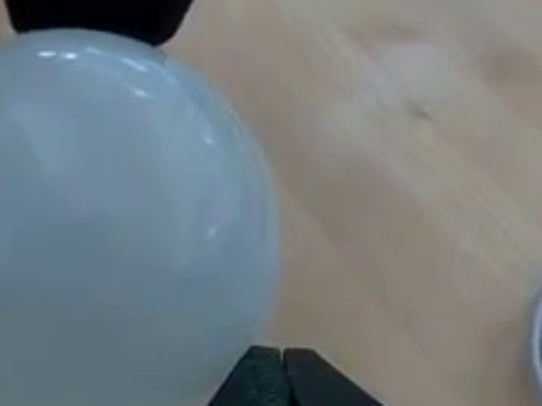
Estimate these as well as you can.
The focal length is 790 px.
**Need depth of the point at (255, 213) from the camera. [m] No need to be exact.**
The point at (255, 213) sits about 0.11 meters away.

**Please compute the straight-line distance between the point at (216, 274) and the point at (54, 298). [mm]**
Roughly 21 millimeters.

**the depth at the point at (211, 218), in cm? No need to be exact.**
About 10 centimeters.

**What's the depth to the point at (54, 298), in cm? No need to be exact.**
About 10 centimeters.

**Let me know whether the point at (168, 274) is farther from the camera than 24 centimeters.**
no

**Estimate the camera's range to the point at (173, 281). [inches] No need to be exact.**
I'd say 4 inches.

